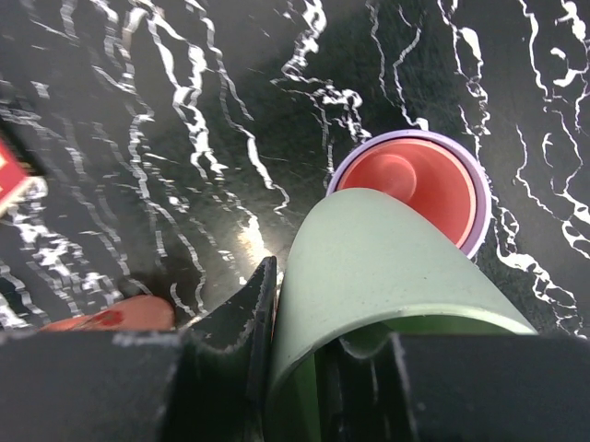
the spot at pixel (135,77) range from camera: 32.3 centimeters
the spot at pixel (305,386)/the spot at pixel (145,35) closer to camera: the spot at pixel (305,386)
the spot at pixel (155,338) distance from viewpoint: 3.5 centimeters
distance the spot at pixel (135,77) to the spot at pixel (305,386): 31.4 centimeters
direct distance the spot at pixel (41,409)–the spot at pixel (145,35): 35.4 centimeters
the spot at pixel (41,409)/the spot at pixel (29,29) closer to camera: the spot at pixel (41,409)
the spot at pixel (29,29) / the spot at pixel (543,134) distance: 45.7 centimeters
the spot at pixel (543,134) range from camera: 28.8 centimeters
